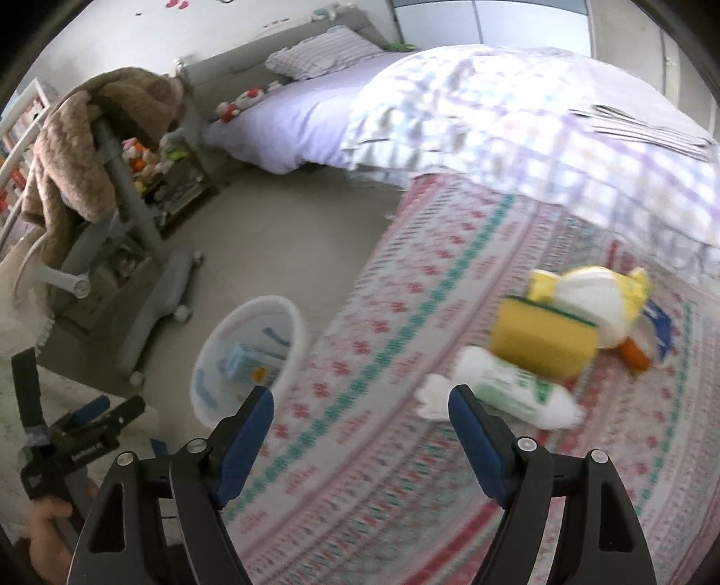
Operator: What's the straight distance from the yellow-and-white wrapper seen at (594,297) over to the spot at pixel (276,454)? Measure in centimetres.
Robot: 31.2 cm.
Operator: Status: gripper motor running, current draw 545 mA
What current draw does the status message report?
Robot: 545 mA
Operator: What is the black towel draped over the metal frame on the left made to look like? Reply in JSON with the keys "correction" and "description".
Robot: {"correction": "The cloth draped over the frame is brown, not black.", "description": "It looks soft and fluffy."}
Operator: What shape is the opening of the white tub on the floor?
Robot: The tub's opening is round.
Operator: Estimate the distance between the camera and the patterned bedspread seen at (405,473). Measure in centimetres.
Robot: 19.7 cm.
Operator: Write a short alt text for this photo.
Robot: A robot gripper's view of a bedroom, with a few small items lying on a patterned bedspread and a tub on the floor.
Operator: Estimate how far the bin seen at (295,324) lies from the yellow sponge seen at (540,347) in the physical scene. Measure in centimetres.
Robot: 23.7 cm.
